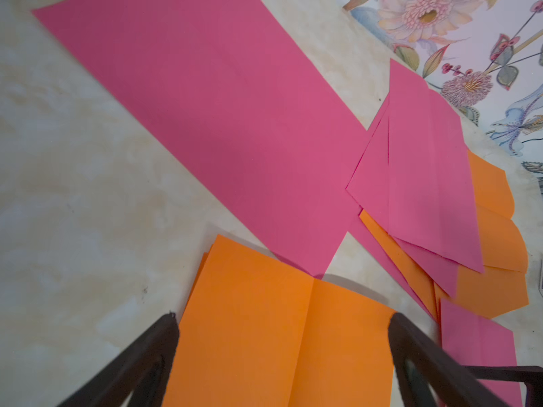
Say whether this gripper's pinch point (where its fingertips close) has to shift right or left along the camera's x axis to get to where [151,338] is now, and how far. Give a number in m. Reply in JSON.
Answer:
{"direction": "left", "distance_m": 0.047}

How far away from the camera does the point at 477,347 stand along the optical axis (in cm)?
30.1

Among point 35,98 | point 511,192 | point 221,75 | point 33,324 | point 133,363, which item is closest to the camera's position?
point 133,363

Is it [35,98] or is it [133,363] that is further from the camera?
[35,98]

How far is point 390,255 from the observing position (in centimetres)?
26.7

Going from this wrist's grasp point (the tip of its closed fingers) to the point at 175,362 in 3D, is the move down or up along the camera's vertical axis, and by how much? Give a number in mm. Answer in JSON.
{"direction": "down", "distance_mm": 49}

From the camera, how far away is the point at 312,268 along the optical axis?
21.9 cm

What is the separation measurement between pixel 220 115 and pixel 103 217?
120mm

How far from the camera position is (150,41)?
20.0 cm

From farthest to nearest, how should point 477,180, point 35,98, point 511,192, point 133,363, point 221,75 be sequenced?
1. point 511,192
2. point 477,180
3. point 221,75
4. point 35,98
5. point 133,363

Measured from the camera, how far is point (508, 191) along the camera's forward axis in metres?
0.457

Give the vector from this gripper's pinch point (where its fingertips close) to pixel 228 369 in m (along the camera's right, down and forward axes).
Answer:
(-0.036, 0.062, 0.069)

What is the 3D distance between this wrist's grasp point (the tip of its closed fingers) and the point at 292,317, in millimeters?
105

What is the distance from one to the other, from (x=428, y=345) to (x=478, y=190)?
484 mm

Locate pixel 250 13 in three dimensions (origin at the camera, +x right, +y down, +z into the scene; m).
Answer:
(-0.023, -0.203, 0.257)

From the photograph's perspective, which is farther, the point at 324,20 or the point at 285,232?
the point at 324,20

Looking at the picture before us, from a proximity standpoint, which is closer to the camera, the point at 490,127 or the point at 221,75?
the point at 221,75

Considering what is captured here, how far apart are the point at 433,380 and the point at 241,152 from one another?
0.190 meters

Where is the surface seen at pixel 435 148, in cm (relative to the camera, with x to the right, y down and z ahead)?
(27.9, -8.7, 36.8)

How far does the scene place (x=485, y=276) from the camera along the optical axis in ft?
1.138

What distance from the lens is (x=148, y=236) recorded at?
16.8cm

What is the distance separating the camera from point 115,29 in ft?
0.621

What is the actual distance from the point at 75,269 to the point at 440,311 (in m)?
0.374

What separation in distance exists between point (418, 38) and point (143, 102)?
43.3 centimetres

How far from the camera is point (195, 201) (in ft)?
0.615

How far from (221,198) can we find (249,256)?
52 millimetres

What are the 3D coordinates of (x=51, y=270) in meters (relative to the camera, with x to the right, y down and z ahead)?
(-0.130, 0.037, 0.144)
